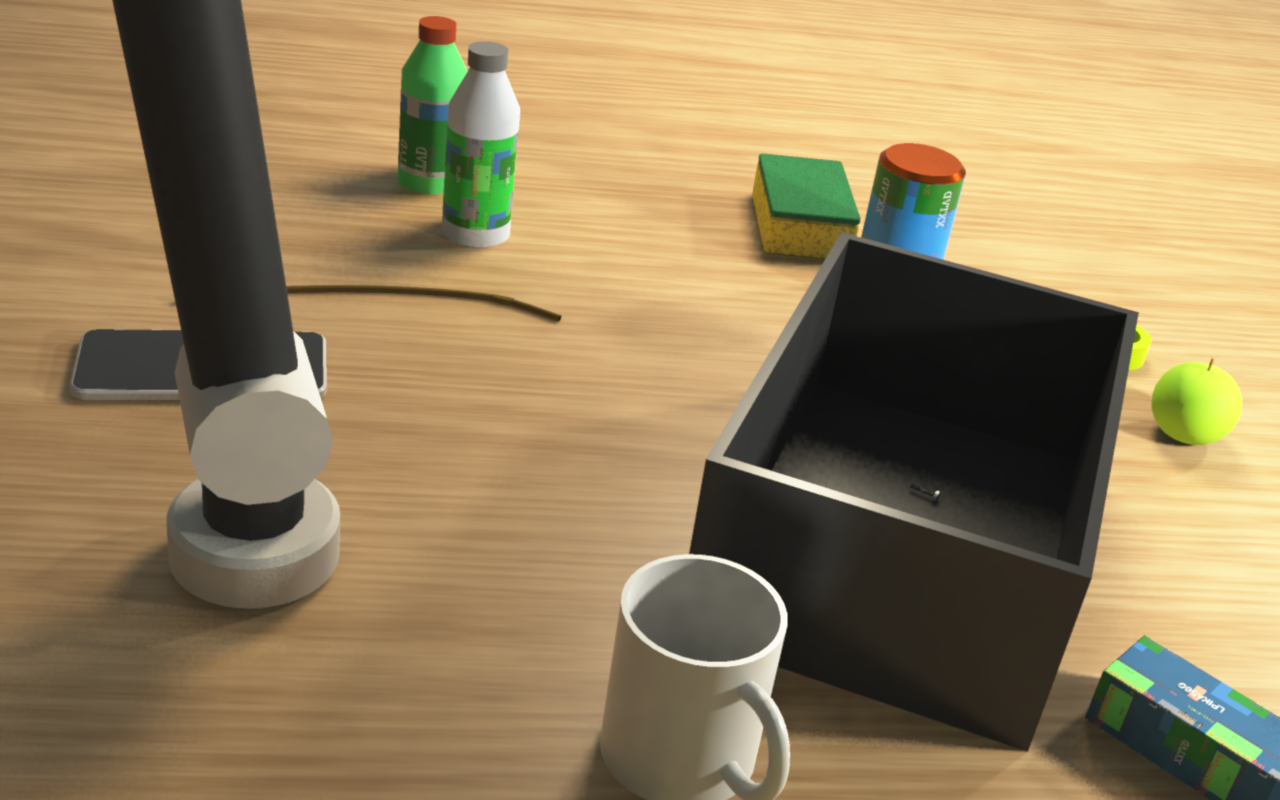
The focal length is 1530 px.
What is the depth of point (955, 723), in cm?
81.9
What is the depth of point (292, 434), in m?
0.780
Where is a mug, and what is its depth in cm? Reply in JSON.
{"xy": [690, 703], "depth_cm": 71.1}
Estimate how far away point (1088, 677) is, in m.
0.867
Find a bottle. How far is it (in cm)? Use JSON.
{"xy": [481, 151], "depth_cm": 116.1}
